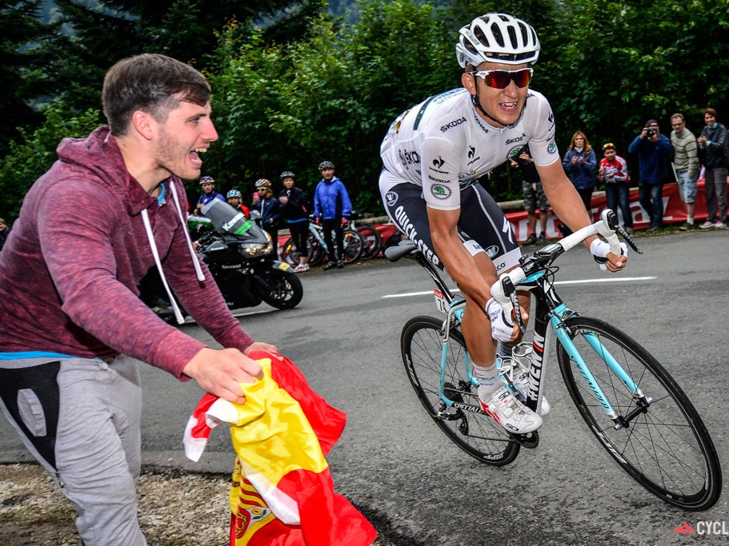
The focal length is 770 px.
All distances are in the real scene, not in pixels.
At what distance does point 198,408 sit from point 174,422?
3910mm

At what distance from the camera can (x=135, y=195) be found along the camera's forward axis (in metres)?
2.48

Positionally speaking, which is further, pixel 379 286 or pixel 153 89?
pixel 379 286

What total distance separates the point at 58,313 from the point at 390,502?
6.91ft

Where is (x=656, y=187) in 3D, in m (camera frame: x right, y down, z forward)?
(5.17, -1.51, 13.60)

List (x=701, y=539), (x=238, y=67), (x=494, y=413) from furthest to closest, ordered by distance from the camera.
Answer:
(x=238, y=67) > (x=494, y=413) > (x=701, y=539)

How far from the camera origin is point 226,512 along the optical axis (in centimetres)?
408

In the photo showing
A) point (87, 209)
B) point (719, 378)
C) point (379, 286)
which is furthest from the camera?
point (379, 286)

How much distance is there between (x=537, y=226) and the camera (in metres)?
15.2

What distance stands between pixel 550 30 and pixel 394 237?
548 inches

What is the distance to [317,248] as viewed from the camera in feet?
53.2

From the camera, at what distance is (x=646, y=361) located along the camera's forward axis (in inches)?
130

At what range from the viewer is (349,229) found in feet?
51.9

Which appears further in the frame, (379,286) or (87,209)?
(379,286)

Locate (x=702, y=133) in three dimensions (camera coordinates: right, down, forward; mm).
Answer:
(5848, -2406, 13271)

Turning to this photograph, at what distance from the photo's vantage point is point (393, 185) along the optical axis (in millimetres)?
4525

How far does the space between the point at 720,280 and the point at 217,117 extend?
16102 millimetres

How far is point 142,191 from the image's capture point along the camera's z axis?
2.50 metres

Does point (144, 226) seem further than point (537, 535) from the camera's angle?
No

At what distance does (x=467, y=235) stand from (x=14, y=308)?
2503mm

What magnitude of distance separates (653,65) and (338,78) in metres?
7.67

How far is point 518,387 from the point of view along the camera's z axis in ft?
13.2

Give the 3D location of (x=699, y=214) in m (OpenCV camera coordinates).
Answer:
(6.04, -1.05, 13.84)
